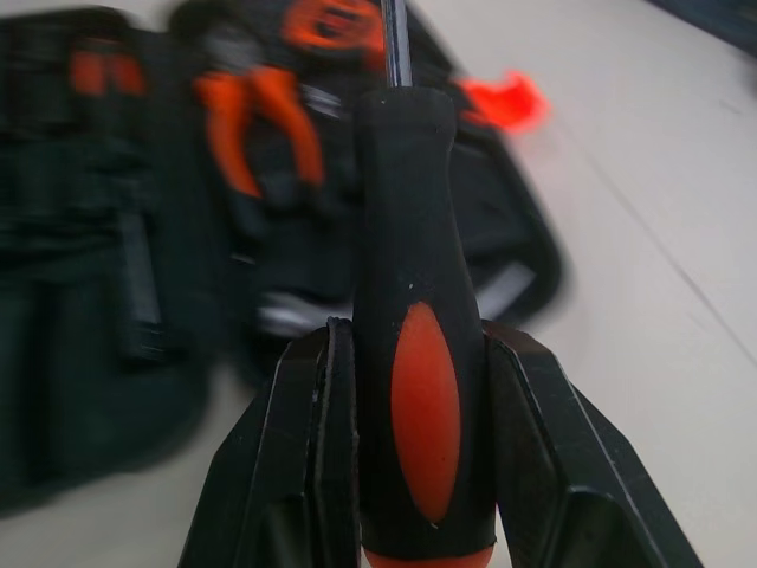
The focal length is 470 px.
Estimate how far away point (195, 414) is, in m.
0.164
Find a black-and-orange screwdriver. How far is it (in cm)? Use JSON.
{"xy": [427, 478], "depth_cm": 7.2}
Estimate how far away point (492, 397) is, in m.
0.078
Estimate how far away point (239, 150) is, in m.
0.213
